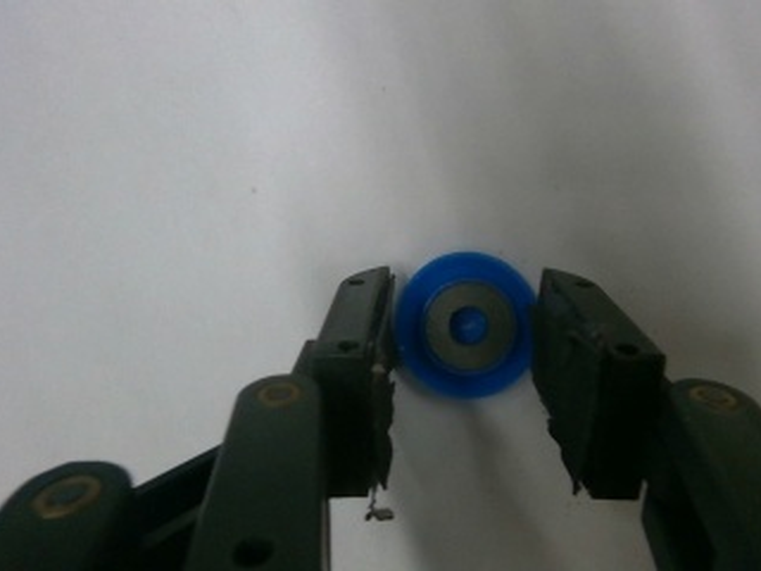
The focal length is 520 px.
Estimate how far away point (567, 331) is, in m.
0.078
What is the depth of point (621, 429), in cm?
7.0
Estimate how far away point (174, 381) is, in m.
0.111
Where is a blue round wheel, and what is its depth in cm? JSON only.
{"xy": [467, 298], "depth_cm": 8.8}
